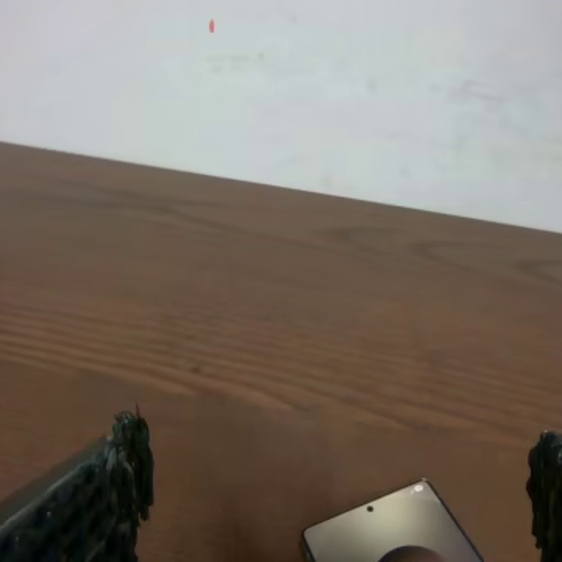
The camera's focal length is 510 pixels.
What is the full left/right, up/down, forward/back move of the jaws toward the phone in inches? Use signs: + is right and up and forward. -> +1.0, -5.9, +4.0
